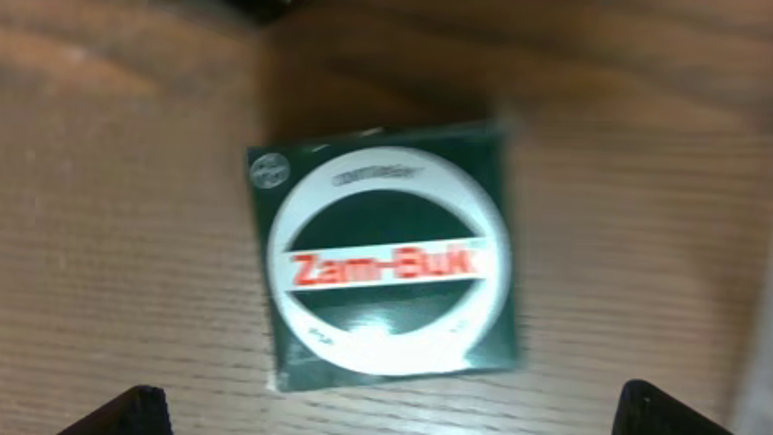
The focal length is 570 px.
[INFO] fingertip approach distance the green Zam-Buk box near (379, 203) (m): 0.054
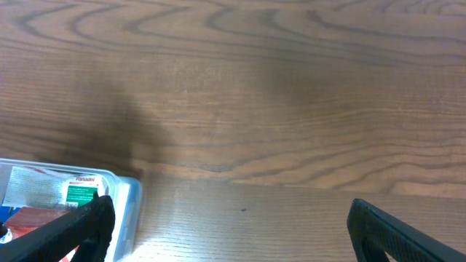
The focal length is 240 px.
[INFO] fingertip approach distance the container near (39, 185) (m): 0.158
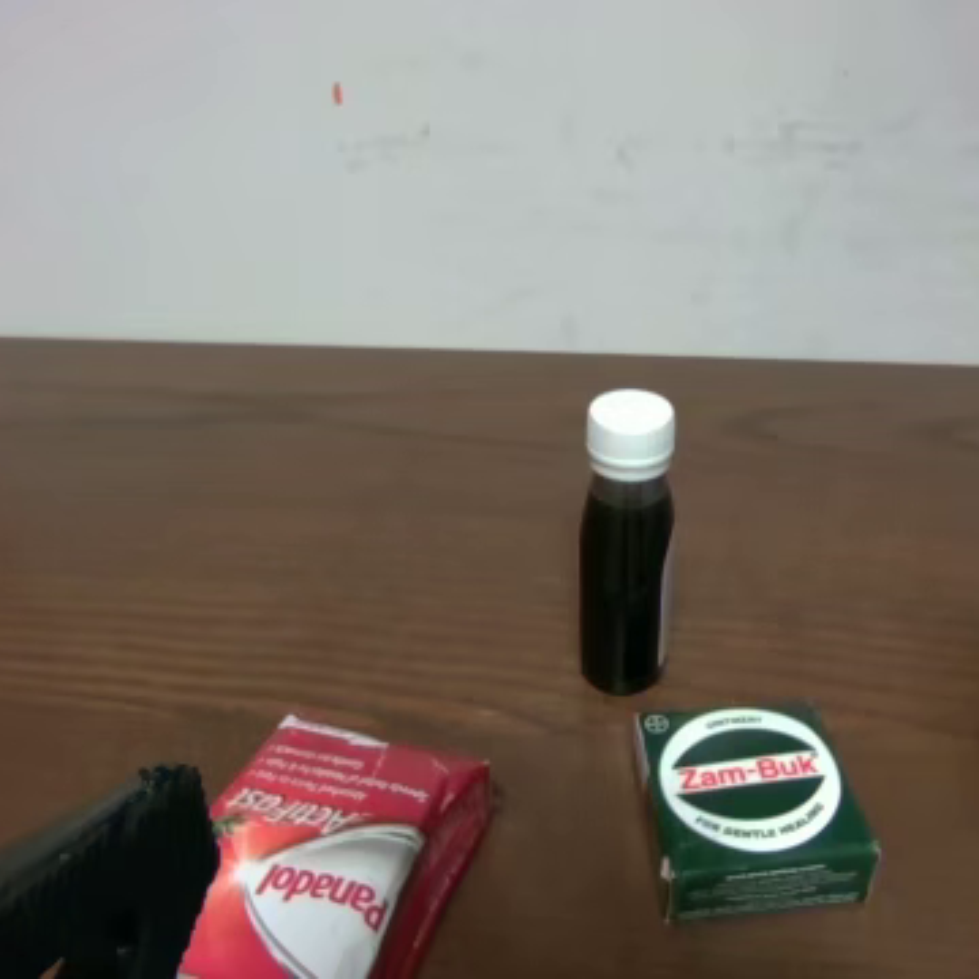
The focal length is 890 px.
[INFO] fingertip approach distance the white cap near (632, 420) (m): 0.201
